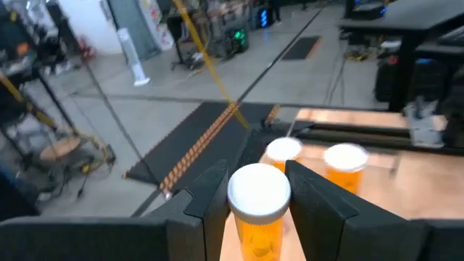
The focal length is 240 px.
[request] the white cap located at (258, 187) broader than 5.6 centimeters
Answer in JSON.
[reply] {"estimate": false}
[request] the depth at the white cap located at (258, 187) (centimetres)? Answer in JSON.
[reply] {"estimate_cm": 9.3}
